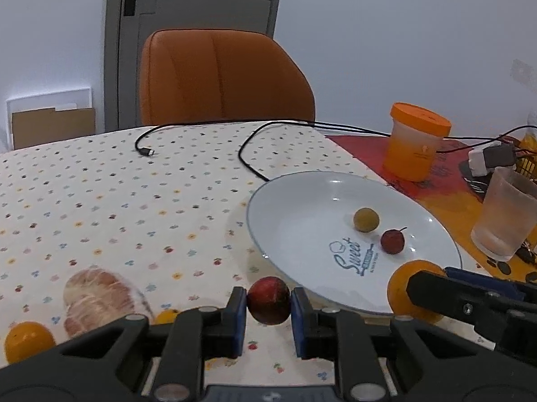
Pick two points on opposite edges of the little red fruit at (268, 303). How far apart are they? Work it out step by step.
Real span ≈ 2.1 cm
Edge pixels: (268, 276), (268, 324)
Span in the image = 324 - 276 = 48 px
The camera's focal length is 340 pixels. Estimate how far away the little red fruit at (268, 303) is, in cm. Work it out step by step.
Depth = focal length · real span / span in the image = 340 · 2.1 / 48 = 14.9 cm
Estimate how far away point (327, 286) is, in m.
0.275
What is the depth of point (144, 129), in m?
0.495
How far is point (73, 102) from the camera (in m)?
1.345
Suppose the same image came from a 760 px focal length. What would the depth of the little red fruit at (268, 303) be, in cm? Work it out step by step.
Depth = focal length · real span / span in the image = 760 · 2.1 / 48 = 33.2 cm
